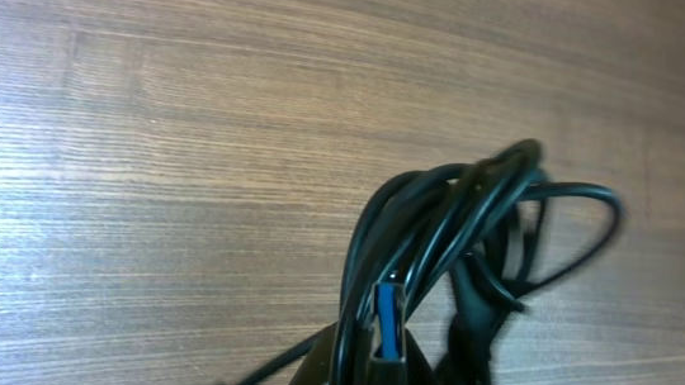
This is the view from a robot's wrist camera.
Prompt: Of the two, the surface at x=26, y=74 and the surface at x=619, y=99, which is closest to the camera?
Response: It's the surface at x=26, y=74.

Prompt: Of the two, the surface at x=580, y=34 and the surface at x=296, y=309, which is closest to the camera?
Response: It's the surface at x=296, y=309.

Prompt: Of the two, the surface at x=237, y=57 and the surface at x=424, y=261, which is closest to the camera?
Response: It's the surface at x=424, y=261.

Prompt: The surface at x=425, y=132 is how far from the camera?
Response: Depth: 32.0 cm.

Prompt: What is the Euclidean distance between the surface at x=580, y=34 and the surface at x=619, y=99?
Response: About 7.4 cm apart.

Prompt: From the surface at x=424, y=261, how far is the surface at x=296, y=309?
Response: I get 20.1 cm.

